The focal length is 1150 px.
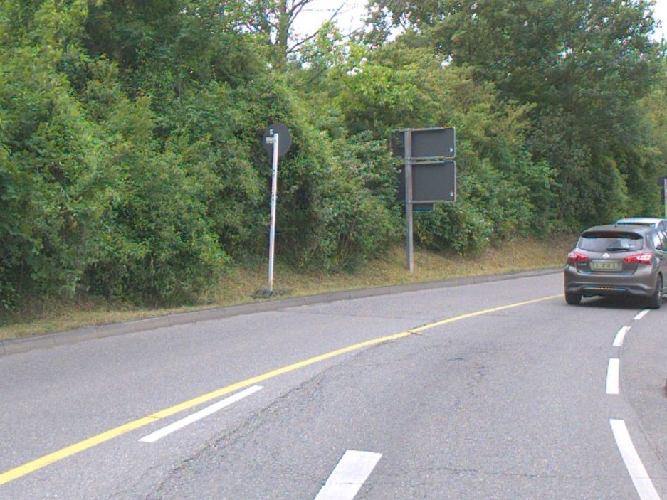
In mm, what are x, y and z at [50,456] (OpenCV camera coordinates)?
(-1824, 1267, 7363)

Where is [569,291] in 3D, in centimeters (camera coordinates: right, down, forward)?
(450, 75, 2211)

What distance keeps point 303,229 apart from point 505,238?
46.1 feet

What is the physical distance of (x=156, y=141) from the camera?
62.9 feet

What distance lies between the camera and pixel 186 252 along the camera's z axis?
1892 cm

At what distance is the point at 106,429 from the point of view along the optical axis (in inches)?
324

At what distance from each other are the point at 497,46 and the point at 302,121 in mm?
19564

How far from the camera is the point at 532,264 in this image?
109 ft

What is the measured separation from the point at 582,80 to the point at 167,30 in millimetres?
24086

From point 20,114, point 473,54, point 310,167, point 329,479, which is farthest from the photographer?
point 473,54

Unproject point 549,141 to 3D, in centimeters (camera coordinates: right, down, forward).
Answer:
(754, -360, 4036)

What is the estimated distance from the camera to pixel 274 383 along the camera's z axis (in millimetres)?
10903

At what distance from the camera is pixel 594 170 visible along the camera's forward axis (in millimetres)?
44369

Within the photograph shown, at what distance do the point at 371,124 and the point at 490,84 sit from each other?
29.4 ft

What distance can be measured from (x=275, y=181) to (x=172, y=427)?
12.8 m

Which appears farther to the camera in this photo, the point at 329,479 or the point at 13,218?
the point at 13,218

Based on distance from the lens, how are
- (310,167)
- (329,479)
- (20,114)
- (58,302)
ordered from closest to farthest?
(329,479) < (20,114) < (58,302) < (310,167)

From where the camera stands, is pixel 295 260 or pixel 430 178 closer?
pixel 295 260

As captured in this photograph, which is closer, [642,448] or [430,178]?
[642,448]

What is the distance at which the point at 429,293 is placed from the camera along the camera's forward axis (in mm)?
24093

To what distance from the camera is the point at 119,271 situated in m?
18.0

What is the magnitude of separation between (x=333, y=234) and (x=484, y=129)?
1220 cm

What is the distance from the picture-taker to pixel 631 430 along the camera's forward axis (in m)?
9.19
